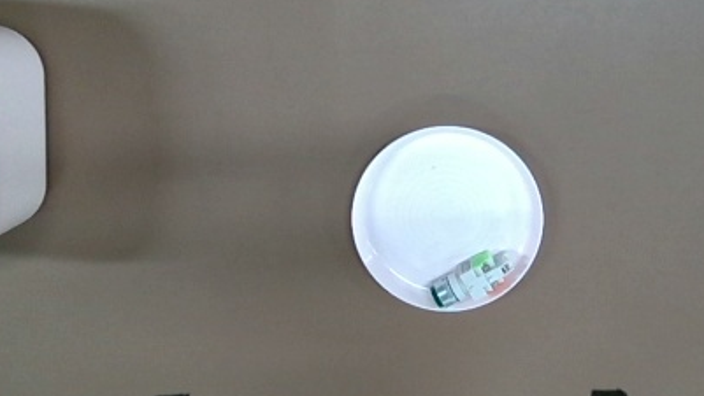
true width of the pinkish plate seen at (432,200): 186 mm
